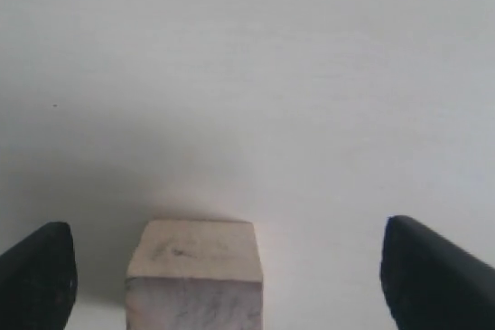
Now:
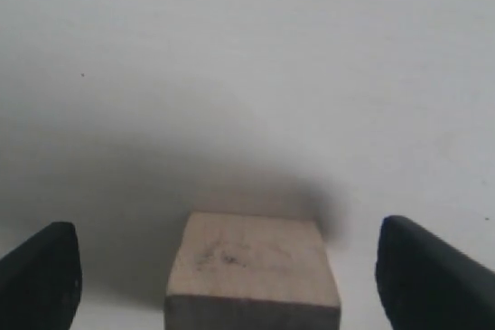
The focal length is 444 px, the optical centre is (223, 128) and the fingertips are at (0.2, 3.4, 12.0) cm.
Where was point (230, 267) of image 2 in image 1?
[179, 257]
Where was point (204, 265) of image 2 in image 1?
[157, 257]
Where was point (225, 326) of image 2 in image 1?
[173, 301]
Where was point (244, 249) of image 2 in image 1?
[190, 245]
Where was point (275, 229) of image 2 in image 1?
[217, 230]
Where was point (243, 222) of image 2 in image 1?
[191, 226]
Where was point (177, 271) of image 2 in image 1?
[135, 261]
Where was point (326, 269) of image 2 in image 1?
[255, 256]
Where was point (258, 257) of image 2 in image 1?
[202, 250]
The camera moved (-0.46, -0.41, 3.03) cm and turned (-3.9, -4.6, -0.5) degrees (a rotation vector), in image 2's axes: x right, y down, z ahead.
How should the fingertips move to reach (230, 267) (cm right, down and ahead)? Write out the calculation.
In image 1: (179, 257)
Lens distortion: small
With the camera's turn undone = (179, 257) rotated by (3.9, 4.6, 0.5) degrees = (214, 224)
Parallax in y = 224 − 267 = -43 px
Pixels from centre = 224 − 128 = 96 px
Depth = (focal length × move down − pixels from centre × move ahead) / parallax = (444 × (-0.41) − 96 × 3.03) / (-43) = (-182.04 − 290.88) / (-43) = -472.92 / (-43) = 11.0 cm
Right of the camera = (x − centre x) × depth / focal length = (230 − 223) × 11.0 / 444 = 0.2 cm
Down from the camera = (y − centre y) × depth / focal length = (267 − 128) × 11.0 / 444 = 3.4 cm
Offset = (right, down, depth) − fingertips = (0.2, 3.4, 11.0) − (0.2, 3.4, 12.0) = (0.0, 0.0, -1.0) cm
Between the fingers? yes
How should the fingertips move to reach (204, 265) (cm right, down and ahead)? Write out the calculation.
In image 1: (157, 257)
Lens distortion: small
With the camera's turn undone = (157, 257) rotated by (3.9, 4.6, 0.5) degrees = (193, 223)
Parallax in y = 223 − 265 = -42 px
Pixels from centre = 223 − 128 = 95 px
Depth = (focal length × move down − pixels from centre × move ahead) / parallax = (444 × (-0.41) − 95 × 3.03) / (-42) = (-182.04 − 287.85) / (-42) = -469.89 / (-42) = 11.2 cm
Right of the camera = (x − centre x) × depth / focal length = (204 − 223) × 11.2 / 444 = -0.5 cm
Down from the camera = (y − centre y) × depth / focal length = (265 − 128) × 11.2 / 444 = 3.5 cm
Offset = (right, down, depth) − fingertips = (-0.5, 3.5, 11.2) − (0.2, 3.4, 12.0) = (-0.7, 0.1, -0.8) cm
Between the fingers? yes
